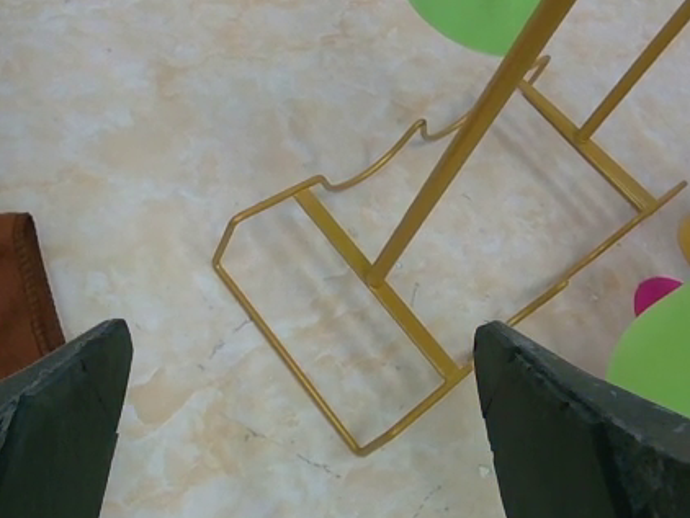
Question: Estimate the distance from the camera to the surface at (267,31). I need it in millimeters. A rough figure will do.
Answer: 526

Question: Depth of the surface at (561,227) from the viewer? I need it in millimeters. A rough figure will do.
Answer: 514

Question: How far from the camera would you say the surface at (617,126) is? I need it in millimeters. A rough figure will do.
Answer: 600

Question: I need to know: is the surface at (357,58) nearer the camera than the surface at (107,254) is?
Answer: Nope

Question: For this image, is the surface at (131,144) less than 600 mm away from the camera?
Answer: Yep

Question: I want to know how far the surface at (429,116) is from the camera. I need it in millimeters. A rough figure will do.
Answer: 532

Question: Kindly provide the distance between the surface at (267,31) and the surface at (561,227). I need it in millimeters. A rough figure will do.
Answer: 286

